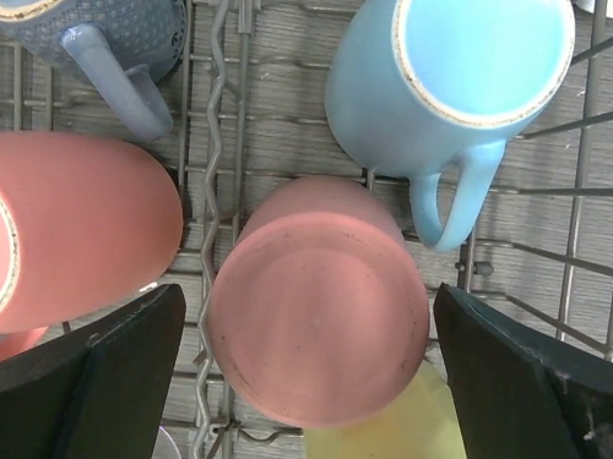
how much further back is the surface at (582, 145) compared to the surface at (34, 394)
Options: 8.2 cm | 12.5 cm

12.5 cm

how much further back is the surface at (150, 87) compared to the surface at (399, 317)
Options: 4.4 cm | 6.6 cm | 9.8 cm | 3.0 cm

9.8 cm

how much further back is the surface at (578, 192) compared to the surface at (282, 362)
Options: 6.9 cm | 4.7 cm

6.9 cm

